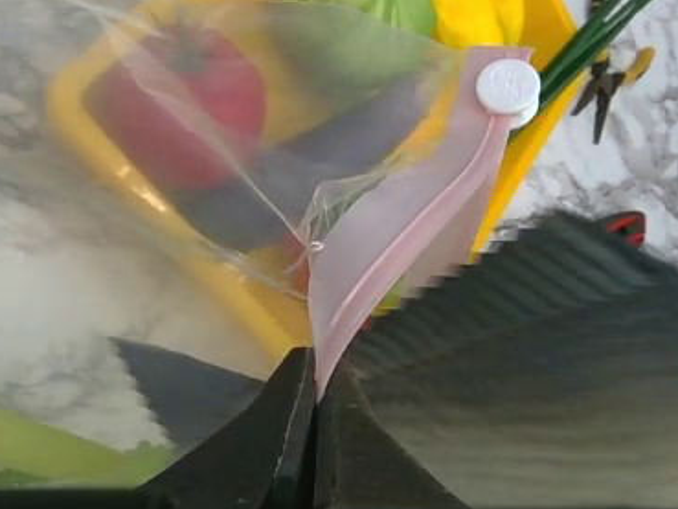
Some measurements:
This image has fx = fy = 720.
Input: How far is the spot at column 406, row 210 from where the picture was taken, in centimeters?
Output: 15.8 centimeters
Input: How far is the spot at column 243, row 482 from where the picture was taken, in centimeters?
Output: 8.2 centimeters
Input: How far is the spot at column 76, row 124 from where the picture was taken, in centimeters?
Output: 37.9 centimeters
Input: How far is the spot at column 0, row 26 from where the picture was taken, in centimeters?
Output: 35.9 centimeters
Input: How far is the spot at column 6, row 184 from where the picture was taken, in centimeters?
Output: 36.4 centimeters
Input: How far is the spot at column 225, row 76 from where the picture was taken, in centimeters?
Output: 37.4 centimeters
